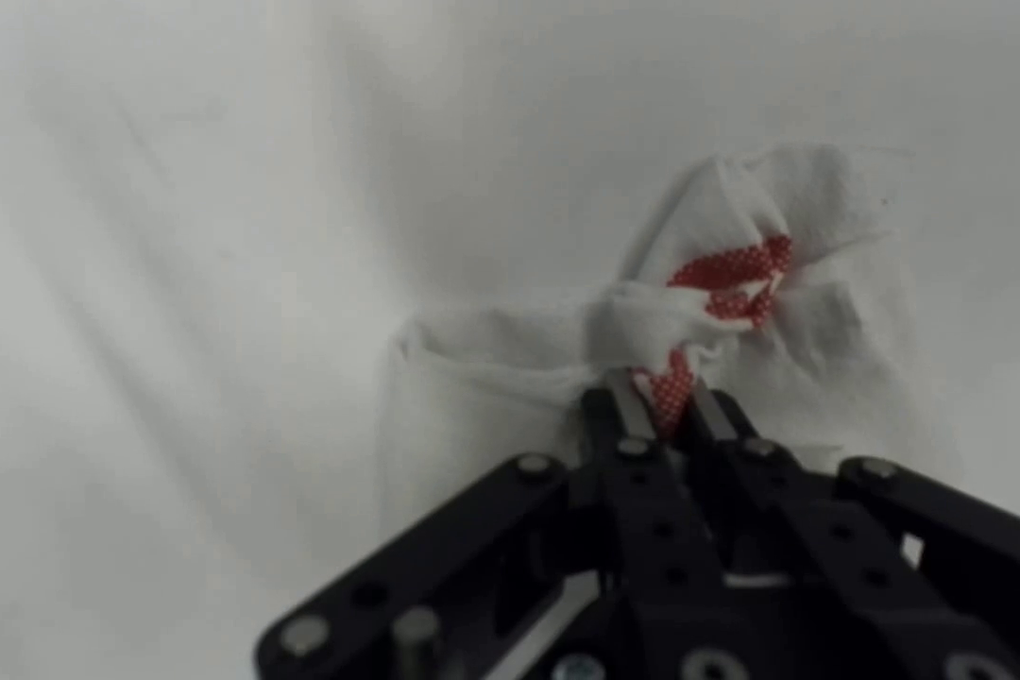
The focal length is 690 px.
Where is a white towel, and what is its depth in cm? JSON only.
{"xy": [756, 303], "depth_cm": 16.9}
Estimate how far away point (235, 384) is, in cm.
19.0
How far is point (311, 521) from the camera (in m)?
0.20
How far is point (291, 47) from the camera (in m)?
0.16
